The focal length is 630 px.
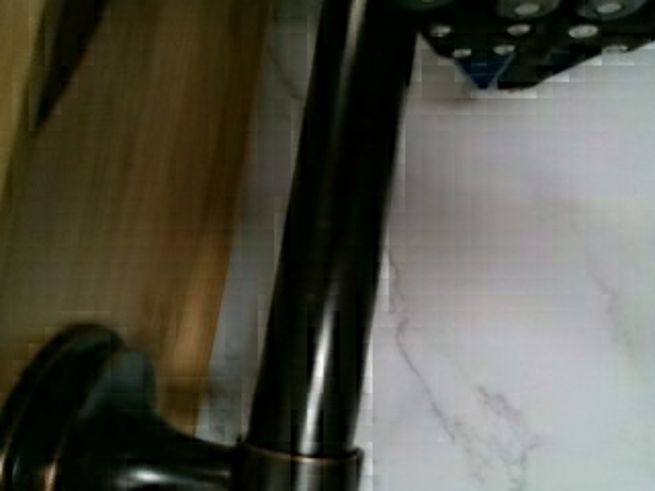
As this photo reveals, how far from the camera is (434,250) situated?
0.683 feet

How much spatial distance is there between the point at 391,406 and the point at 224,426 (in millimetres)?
55

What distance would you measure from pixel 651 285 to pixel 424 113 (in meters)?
0.09

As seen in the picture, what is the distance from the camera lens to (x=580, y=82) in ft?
0.69

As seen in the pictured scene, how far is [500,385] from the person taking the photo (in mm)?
199

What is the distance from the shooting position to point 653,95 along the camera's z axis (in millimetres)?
208

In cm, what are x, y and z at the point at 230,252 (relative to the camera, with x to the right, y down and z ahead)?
(-3.3, 0.2, 21.5)

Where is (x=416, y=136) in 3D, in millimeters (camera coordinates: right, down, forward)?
(31, -38, 215)

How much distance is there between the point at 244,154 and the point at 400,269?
6.6cm

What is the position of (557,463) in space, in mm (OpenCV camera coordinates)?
(72, 68, 194)

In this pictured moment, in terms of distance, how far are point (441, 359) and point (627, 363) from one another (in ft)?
0.19

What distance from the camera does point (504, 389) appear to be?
199 mm

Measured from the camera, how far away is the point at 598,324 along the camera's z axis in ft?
0.65

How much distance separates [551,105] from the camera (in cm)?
21.1

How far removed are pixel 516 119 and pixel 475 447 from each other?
10.9 centimetres

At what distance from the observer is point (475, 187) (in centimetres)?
21.0

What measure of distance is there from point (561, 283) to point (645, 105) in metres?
0.07

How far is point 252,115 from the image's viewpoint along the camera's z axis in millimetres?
220
